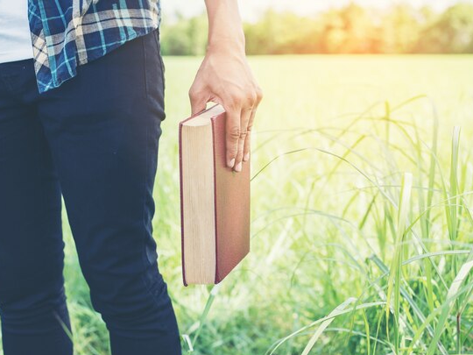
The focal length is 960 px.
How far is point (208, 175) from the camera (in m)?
1.24
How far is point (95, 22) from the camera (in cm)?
124.4
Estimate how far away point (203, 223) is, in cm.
126.6
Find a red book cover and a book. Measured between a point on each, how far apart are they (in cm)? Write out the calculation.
Red book cover: at (224, 204), depth ~ 131.1 cm
Book: at (210, 201), depth ~ 125.6 cm
Offset across the image ~ 1.8 cm
Depth offset = 131.1 - 125.6 = 5.5 cm
Straight-line distance = sqrt(offset across the image**2 + depth offset**2) = sqrt(1.8**2 + 5.5**2) = 5.8 cm
